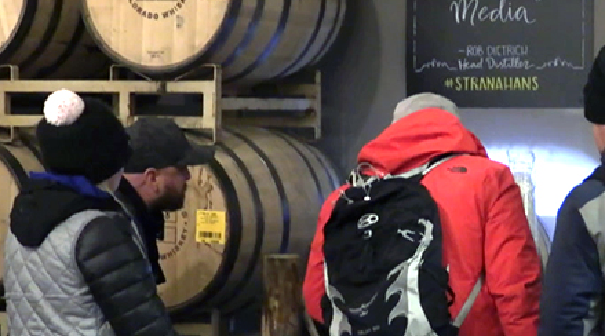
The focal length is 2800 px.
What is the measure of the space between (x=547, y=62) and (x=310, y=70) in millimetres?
1009

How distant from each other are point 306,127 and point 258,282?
1.53 meters

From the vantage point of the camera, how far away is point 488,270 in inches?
296

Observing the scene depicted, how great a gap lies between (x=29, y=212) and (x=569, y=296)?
148 centimetres

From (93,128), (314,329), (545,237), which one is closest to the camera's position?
(93,128)

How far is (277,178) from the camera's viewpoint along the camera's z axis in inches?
404

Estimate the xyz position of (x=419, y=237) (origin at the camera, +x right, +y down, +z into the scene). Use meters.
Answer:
(0.31, 0.18, 7.35)

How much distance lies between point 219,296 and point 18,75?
4.12ft

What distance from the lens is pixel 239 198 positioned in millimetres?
9702

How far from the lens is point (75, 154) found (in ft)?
23.9

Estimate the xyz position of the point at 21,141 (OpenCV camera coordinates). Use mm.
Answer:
(-1066, -102, 10581)

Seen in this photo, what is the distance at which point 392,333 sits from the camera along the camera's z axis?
729cm

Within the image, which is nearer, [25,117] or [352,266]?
[352,266]

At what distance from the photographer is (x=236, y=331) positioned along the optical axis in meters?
11.1

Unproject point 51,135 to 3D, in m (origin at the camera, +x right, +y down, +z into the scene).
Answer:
(-0.66, -0.08, 7.31)

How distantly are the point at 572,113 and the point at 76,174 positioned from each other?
443 centimetres

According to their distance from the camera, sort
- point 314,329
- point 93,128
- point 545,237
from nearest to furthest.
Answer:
1. point 93,128
2. point 314,329
3. point 545,237

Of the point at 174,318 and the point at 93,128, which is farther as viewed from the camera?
the point at 174,318

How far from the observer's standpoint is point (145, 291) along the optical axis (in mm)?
7162

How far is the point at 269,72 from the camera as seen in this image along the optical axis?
1065 centimetres

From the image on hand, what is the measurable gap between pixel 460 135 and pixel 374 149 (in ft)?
0.83

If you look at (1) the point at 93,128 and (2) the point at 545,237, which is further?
(2) the point at 545,237

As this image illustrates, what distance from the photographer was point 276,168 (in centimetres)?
1030
